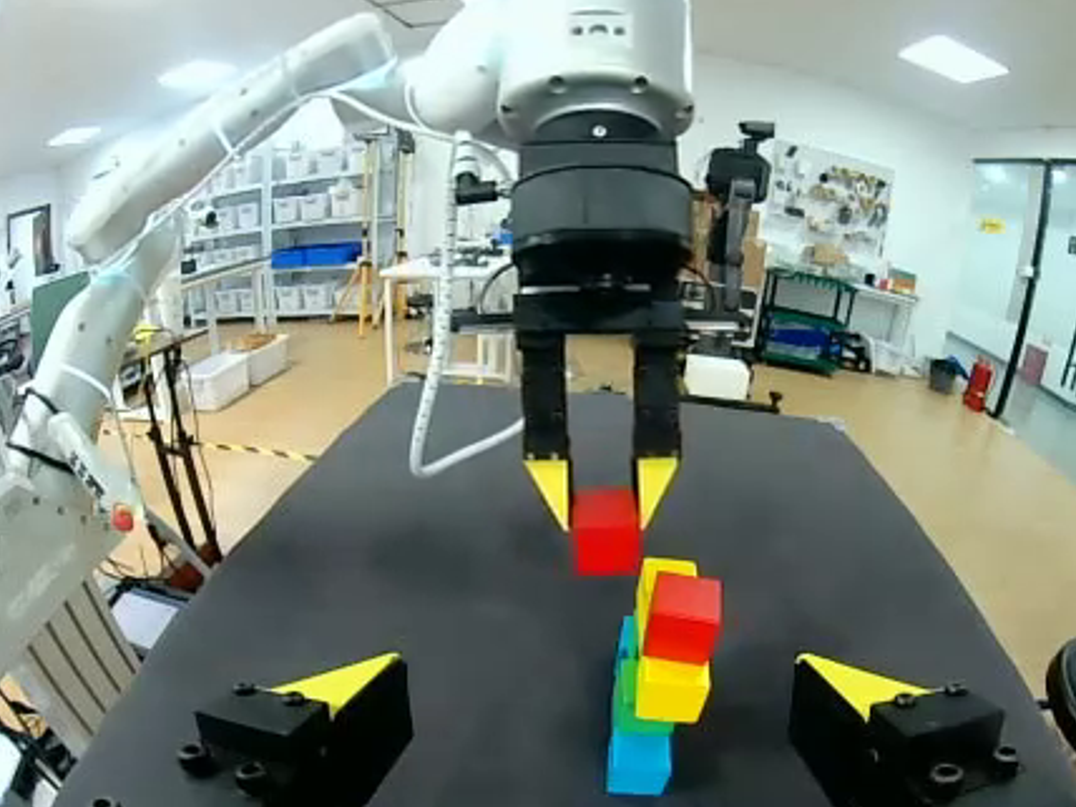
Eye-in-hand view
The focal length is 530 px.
<question>The gripper's maximum opening is 1 cm. Is the red cube near 685,609 narrow enough to go between the fingers? (Y/N)</question>
<answer>N</answer>
<question>where is the red cube near 685,609 relative to the yellow cube near 672,690 in camera left/right, up/down, forward/back terms? Give it in cm.</question>
<answer>0.4 cm right; 3.9 cm up; 0.3 cm back</answer>
